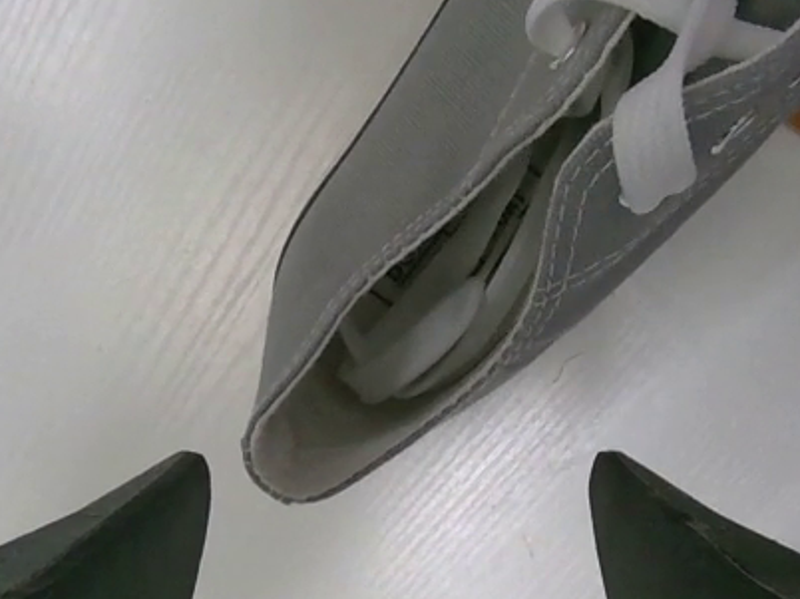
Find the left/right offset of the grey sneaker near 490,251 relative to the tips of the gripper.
Right by 19 mm.
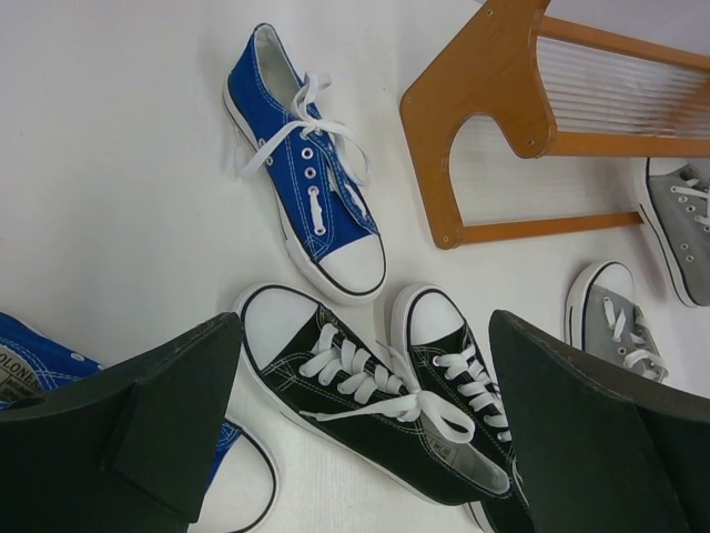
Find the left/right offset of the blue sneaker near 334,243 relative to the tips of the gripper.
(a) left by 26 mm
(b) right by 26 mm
(a)
